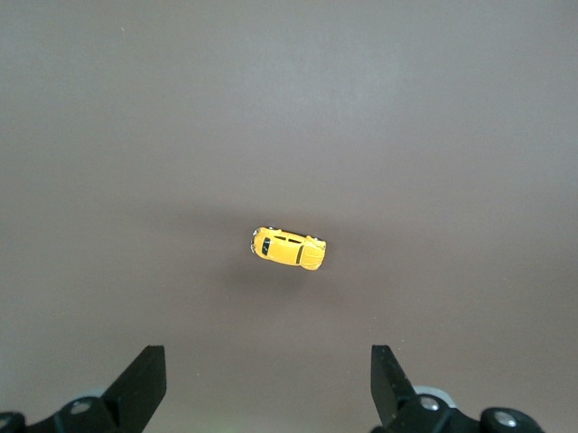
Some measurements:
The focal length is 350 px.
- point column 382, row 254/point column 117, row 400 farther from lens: Point column 382, row 254
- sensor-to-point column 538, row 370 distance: 22.3 inches
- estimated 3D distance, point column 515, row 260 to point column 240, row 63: 19.6 inches
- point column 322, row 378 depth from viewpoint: 22.9 inches
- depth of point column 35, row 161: 20.3 inches
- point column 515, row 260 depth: 20.8 inches
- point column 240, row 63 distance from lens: 18.8 inches
